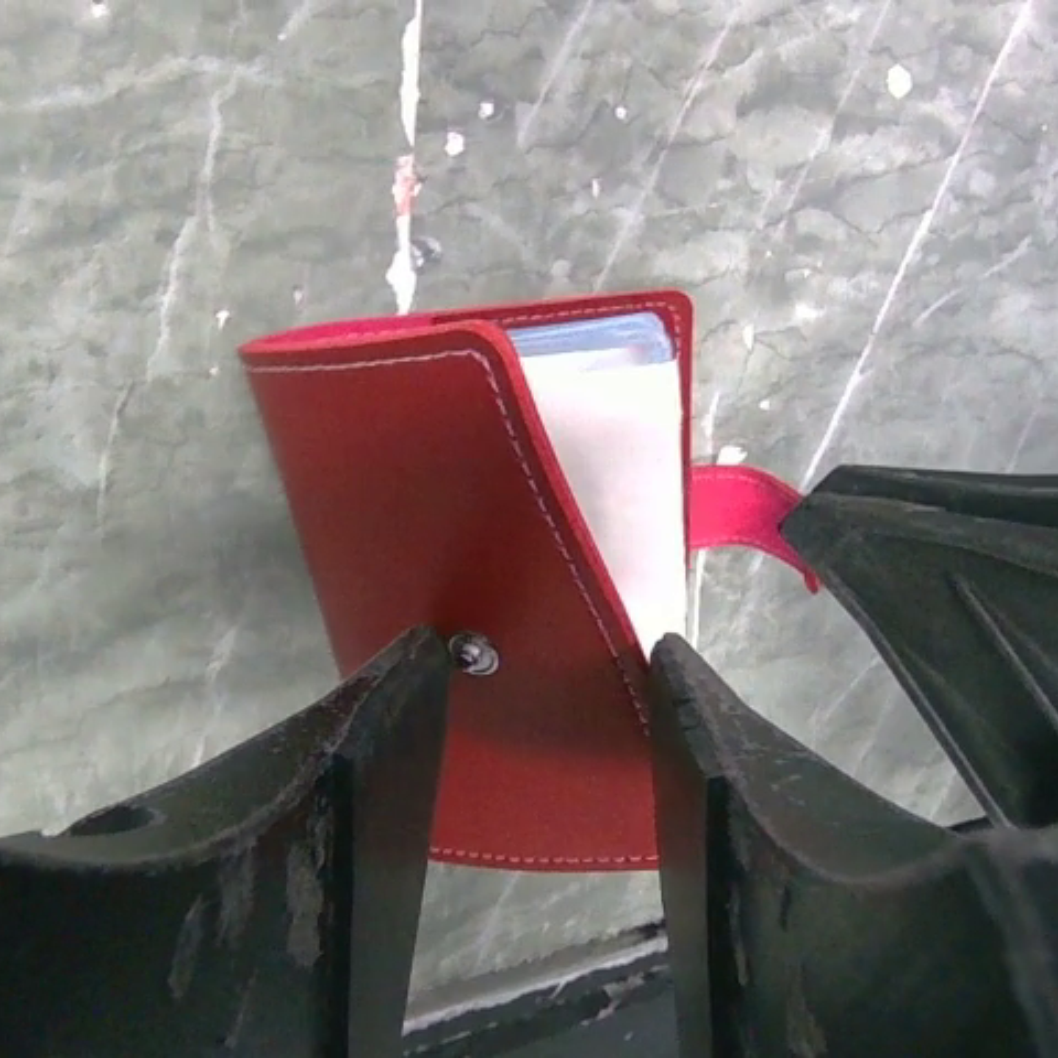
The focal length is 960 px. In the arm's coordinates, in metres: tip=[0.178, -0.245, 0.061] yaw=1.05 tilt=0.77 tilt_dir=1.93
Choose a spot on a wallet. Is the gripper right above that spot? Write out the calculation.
Wallet: pixel (505, 508)
Where the gripper would land: (526, 632)
Offset right in the picture ≈ -0.003 m
Offset up in the picture ≈ 0.021 m
Picture right, in the arm's axes = (cos(yaw), sin(yaw)) = (cos(1.05), sin(1.05)) = (0.498, 0.867)
Picture up, in the arm's axes = (-sin(yaw), cos(yaw)) = (-0.867, 0.498)
Move = offset right × picture right + offset up × picture up = -0.003 × (0.498, 0.867) + 0.021 × (-0.867, 0.498) = (-0.020, 0.008) m
Target = tip + move = (0.178, -0.245) + (-0.020, 0.008) = (0.158, -0.237) m
Distance to move = √((-0.020)² + 0.008²) = 0.022 m
Lined up (within 0.02 m)? 0.022 ≥ 0.02, so no
